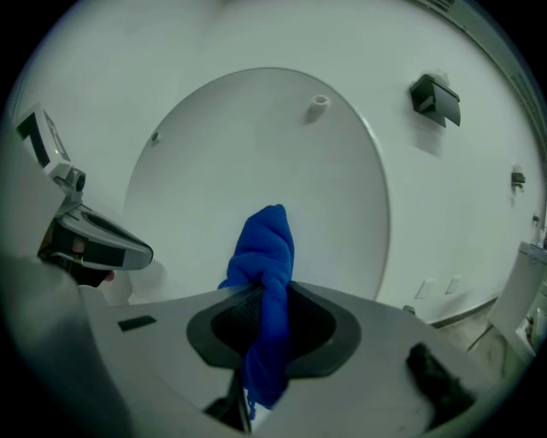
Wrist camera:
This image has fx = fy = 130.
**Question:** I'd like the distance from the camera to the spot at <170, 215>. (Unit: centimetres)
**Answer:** around 17.3 cm

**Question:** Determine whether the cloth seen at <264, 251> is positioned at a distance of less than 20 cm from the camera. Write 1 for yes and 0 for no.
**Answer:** 1

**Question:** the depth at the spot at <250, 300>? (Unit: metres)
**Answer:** around 0.077 m

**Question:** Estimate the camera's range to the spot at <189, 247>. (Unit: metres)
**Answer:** around 0.167 m

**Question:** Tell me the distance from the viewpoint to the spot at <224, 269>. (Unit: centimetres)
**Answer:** around 15.4 cm

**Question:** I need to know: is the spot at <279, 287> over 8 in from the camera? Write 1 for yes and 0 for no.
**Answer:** 0

